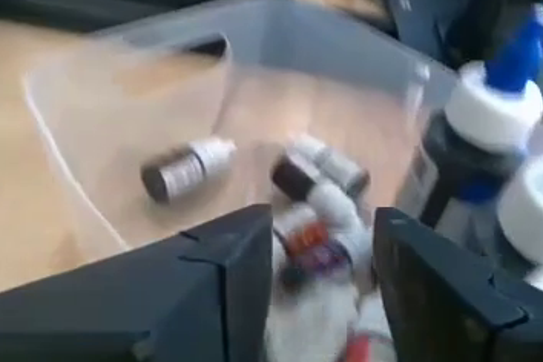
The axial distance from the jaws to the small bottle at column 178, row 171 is 111 mm.
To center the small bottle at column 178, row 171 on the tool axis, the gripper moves 58 mm to the left and 36 mm down.
